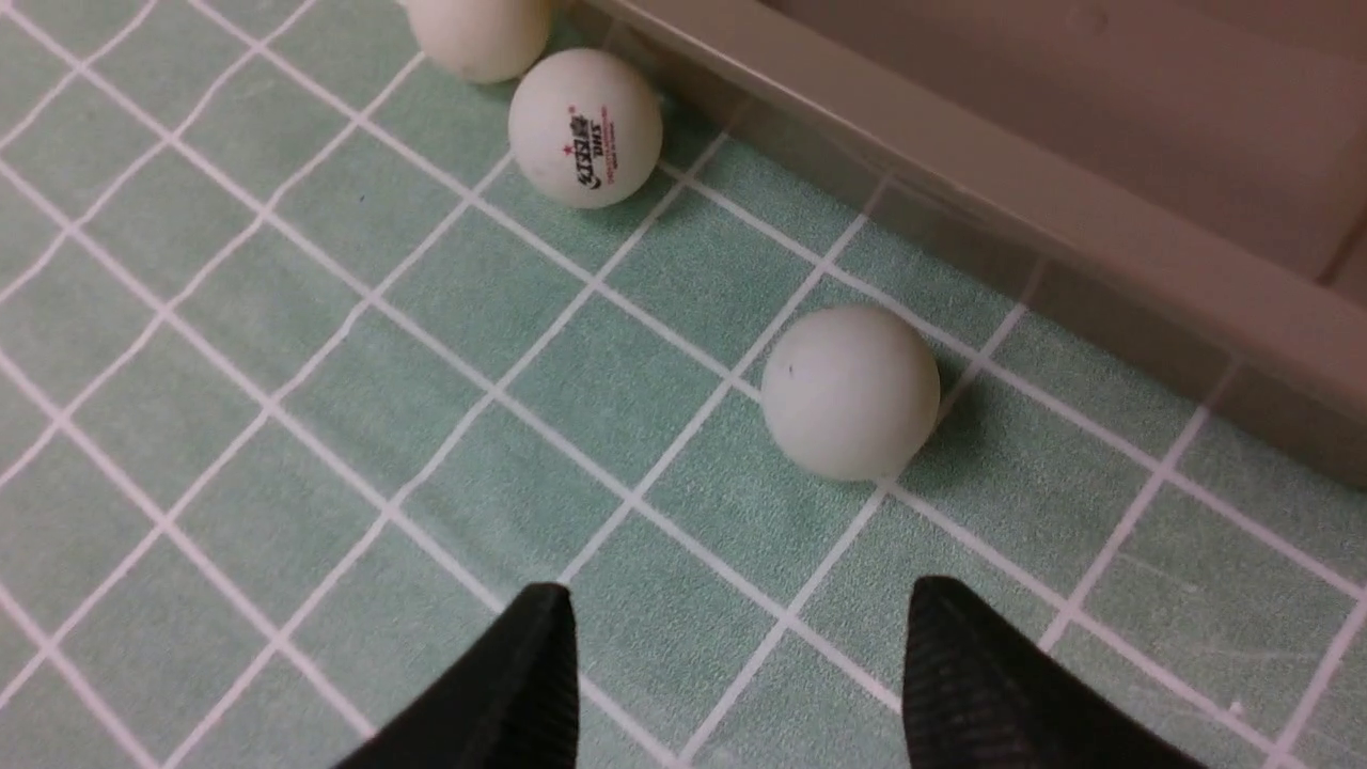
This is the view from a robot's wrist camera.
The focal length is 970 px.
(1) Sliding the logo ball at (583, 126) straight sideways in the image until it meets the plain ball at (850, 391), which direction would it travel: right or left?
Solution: right
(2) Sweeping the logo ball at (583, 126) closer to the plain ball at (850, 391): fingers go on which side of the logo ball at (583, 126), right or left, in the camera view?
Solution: left
